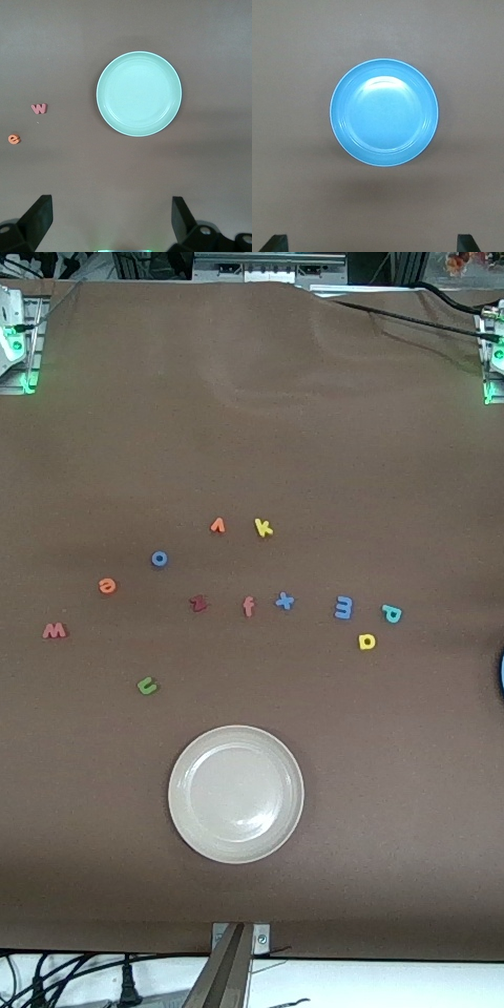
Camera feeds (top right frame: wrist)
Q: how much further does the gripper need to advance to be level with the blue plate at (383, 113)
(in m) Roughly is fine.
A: Projected onto the approach axis, the distance from the fingertips to the blue plate at (383, 113) comes to 0.39 meters.
